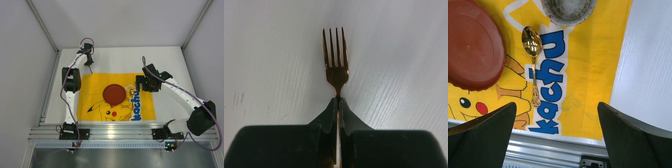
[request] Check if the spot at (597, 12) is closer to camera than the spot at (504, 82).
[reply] yep
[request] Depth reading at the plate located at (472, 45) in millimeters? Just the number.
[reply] 256
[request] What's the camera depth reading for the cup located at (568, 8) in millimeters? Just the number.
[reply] 205
